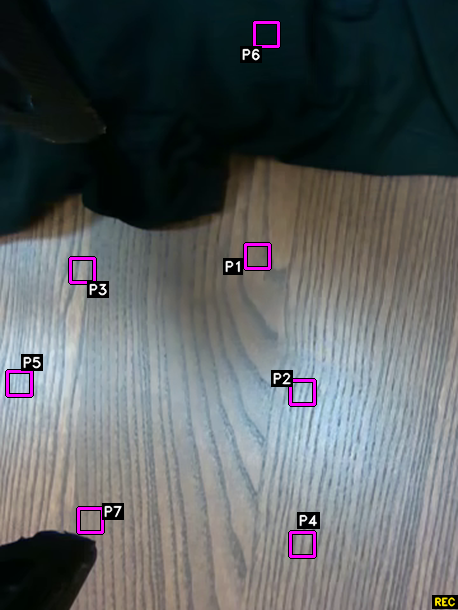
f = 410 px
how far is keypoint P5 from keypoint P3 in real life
8.7 centimeters.
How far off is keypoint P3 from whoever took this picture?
25.9 centimeters.
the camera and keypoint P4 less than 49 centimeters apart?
Yes.
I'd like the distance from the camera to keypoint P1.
23.8 centimeters.
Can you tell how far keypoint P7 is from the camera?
25.7 centimeters.
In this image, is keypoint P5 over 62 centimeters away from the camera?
No.
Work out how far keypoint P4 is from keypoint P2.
9.1 centimeters.
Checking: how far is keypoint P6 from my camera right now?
21.0 centimeters.
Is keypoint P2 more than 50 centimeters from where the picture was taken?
No.
